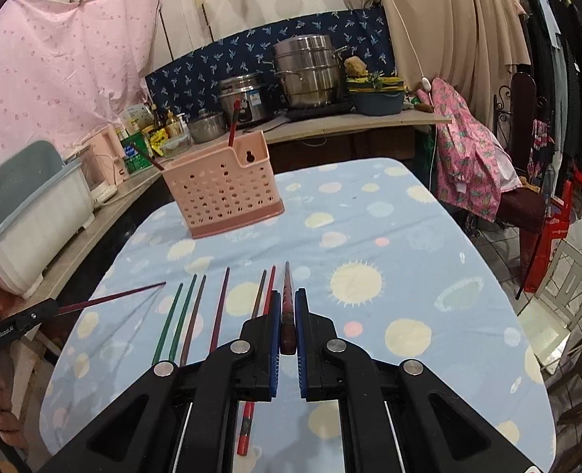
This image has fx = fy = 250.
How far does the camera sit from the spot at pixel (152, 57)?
107.9 cm
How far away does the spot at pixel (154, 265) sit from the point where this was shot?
40.9 cm
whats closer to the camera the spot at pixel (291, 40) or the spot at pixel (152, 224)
the spot at pixel (152, 224)
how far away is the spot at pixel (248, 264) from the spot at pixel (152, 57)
161.3 cm
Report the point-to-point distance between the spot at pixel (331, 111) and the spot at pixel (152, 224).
80.1 cm
